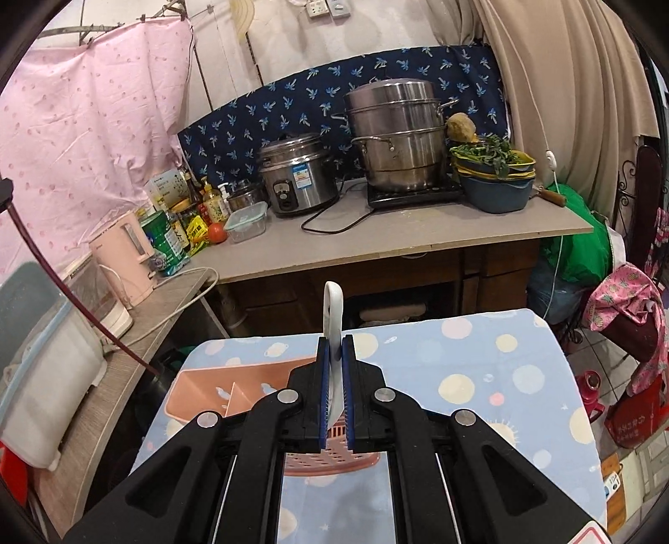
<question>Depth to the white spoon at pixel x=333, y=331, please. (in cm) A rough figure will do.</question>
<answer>around 11 centimetres</answer>
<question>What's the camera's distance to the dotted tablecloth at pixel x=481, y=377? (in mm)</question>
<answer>around 288 millimetres</answer>
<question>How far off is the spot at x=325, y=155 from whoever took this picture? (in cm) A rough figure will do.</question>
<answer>around 80 centimetres</answer>
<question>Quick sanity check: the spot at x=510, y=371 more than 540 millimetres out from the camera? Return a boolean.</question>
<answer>false</answer>
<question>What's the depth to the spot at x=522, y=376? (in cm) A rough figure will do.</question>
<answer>around 26 centimetres</answer>
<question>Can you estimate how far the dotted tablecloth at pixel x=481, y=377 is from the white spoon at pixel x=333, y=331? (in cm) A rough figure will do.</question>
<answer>around 28 centimetres</answer>
